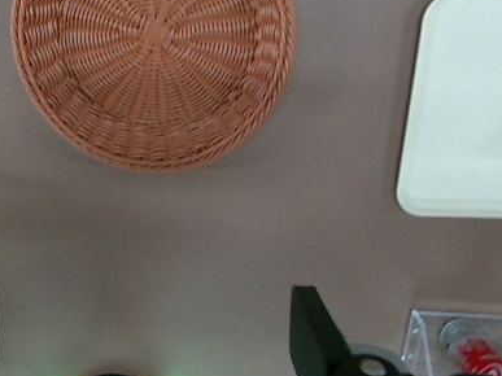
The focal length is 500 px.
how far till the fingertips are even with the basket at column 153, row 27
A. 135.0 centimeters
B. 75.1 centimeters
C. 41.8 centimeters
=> C.
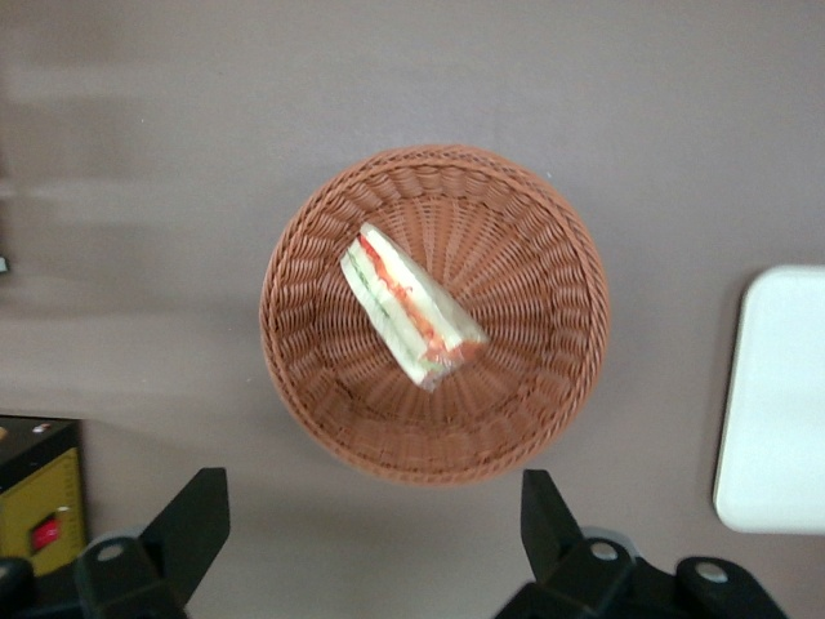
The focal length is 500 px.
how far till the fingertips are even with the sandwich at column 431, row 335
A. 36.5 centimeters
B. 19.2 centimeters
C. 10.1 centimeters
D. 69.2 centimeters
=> B.
